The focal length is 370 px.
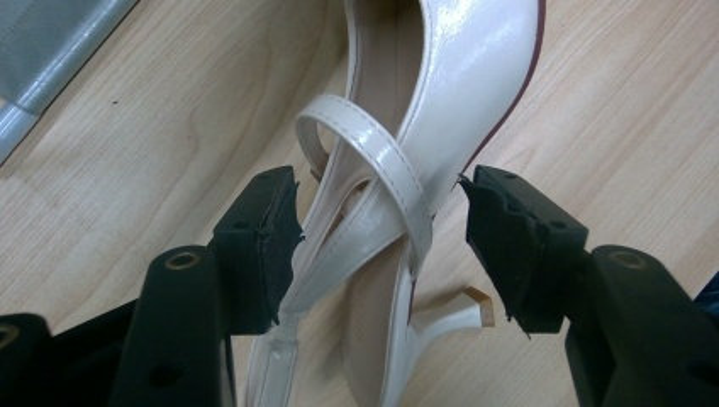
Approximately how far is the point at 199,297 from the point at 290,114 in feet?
0.400

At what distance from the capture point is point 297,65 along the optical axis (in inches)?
6.71

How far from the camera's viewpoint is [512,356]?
7.56 inches

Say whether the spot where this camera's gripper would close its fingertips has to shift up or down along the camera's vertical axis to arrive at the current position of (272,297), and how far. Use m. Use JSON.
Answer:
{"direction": "down", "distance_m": 0.019}

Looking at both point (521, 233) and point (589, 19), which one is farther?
point (589, 19)

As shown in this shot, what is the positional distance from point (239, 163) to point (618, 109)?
0.626 ft

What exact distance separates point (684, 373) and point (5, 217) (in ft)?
0.760

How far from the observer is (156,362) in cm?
5.2

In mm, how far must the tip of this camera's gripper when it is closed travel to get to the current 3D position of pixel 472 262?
92

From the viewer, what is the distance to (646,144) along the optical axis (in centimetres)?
19.0

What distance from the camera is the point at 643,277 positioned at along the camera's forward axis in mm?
67

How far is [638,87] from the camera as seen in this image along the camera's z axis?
0.187 m

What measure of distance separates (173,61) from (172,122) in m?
0.027

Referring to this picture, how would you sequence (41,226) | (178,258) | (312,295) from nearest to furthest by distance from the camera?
(178,258) < (312,295) < (41,226)

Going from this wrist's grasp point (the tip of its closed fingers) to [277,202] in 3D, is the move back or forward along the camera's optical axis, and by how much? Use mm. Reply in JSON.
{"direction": "back", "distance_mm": 23}

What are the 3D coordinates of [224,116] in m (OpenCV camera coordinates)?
(-0.062, -0.040, 0.169)

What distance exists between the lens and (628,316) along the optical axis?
0.059 metres

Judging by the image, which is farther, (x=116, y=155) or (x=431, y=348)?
(x=431, y=348)

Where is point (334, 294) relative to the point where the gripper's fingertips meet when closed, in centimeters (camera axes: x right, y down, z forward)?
(-2.2, 4.2, 6.9)

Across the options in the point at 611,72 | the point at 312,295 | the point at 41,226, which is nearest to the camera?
the point at 312,295

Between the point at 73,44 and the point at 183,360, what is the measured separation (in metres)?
0.168

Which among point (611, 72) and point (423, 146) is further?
point (611, 72)

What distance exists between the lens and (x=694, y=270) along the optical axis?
7.83 inches

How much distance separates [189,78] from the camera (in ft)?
0.544

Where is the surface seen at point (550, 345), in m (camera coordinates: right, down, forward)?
(0.101, 0.075, 0.193)

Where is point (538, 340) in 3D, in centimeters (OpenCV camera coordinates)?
(9.4, 7.2, 19.3)

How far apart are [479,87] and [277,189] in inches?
2.27
